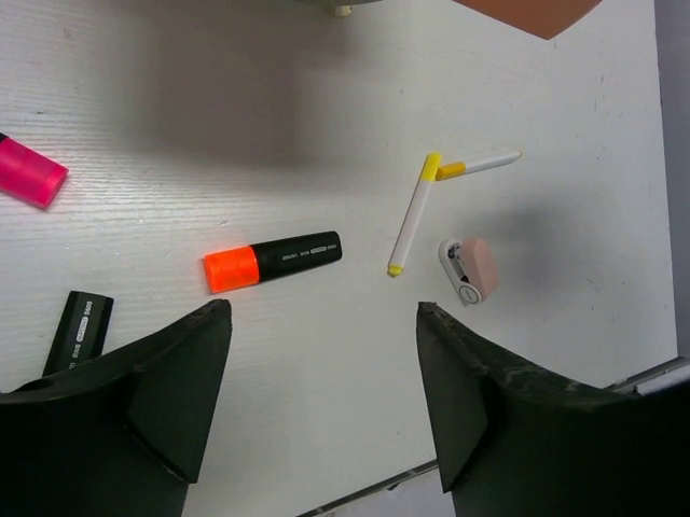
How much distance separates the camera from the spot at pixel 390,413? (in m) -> 0.370
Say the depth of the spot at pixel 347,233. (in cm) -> 35.0
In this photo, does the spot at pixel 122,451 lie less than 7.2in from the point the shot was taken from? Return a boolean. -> True
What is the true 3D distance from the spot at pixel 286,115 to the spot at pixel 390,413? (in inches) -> 10.4
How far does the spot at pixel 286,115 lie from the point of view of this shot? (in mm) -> 325
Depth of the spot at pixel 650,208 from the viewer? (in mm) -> 620
